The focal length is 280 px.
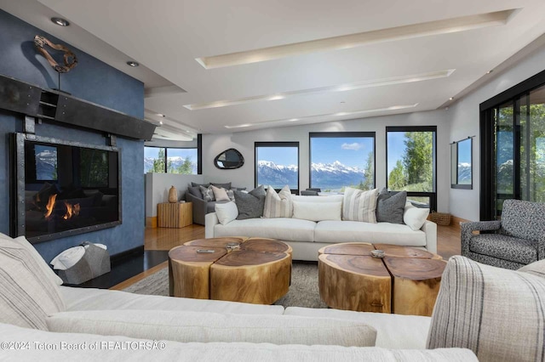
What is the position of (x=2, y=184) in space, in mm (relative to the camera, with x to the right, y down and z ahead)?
(-2284, 32, 2352)

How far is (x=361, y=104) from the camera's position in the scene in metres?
5.75

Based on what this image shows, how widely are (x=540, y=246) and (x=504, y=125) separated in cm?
276

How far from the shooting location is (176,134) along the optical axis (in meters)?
8.52

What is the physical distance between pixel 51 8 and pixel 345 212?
3638mm

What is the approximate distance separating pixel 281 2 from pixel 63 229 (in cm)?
304

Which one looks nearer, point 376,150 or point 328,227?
point 328,227

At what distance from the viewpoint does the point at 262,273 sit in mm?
1987

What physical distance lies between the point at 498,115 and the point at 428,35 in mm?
2931

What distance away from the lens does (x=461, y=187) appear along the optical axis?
596 cm

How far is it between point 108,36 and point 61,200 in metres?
1.76

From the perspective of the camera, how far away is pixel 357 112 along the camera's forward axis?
6.52 meters

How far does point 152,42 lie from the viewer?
2.65 meters

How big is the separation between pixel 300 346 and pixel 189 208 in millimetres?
6329

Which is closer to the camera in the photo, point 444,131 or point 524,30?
point 524,30

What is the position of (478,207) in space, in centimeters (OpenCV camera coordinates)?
(384, 50, 518)

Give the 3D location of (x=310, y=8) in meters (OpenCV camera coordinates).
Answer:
(0.31, -1.41, 2.27)

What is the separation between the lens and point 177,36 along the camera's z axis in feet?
8.37

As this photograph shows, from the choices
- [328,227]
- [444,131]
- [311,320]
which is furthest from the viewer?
[444,131]

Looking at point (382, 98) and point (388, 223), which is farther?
point (382, 98)

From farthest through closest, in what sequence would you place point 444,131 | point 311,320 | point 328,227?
point 444,131 > point 328,227 > point 311,320

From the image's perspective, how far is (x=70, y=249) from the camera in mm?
2883

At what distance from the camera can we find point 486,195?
4.94 meters
